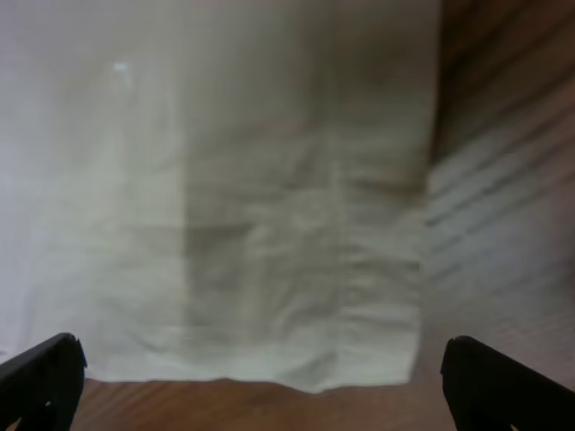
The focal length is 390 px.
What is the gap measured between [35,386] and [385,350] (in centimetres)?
13.5

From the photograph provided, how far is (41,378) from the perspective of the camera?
7.5 centimetres

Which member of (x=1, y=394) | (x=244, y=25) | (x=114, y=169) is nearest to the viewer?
(x=1, y=394)

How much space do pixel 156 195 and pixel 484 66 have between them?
0.115 m

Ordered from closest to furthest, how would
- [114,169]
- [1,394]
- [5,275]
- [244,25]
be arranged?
[1,394] < [244,25] < [114,169] < [5,275]

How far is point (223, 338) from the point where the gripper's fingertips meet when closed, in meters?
0.093

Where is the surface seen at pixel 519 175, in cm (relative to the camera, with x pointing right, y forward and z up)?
(7.1, 12.3, 1.2)

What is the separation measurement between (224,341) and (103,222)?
7.8 cm

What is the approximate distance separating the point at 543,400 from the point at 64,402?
0.309 feet

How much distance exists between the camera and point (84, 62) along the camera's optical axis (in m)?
0.123

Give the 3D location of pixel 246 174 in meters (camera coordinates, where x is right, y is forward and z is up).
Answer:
(-0.015, 0.135, 0.014)

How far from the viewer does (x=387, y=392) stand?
183mm

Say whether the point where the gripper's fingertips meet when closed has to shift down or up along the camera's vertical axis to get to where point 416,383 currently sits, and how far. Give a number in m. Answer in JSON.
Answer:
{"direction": "down", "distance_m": 0.041}

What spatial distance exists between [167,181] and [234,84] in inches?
1.78

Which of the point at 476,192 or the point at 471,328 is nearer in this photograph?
the point at 476,192

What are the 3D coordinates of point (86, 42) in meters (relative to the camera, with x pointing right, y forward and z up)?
(-0.064, 0.120, 0.056)

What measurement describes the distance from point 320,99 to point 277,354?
119 mm

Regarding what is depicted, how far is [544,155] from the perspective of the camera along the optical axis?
0.118 m

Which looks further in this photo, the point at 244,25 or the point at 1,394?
the point at 244,25

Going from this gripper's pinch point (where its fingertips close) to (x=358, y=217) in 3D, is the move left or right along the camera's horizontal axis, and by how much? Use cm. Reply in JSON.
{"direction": "right", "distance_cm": 3.1}

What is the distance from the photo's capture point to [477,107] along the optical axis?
114mm

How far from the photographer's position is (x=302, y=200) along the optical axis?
0.450ft

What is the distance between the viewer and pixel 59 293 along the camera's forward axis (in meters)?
0.184

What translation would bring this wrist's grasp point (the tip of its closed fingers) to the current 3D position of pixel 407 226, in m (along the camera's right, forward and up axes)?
(0.048, 0.042, 0.031)

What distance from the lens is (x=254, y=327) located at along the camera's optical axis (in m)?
0.174

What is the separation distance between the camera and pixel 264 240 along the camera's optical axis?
0.485 ft

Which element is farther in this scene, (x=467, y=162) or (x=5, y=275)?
(x=5, y=275)
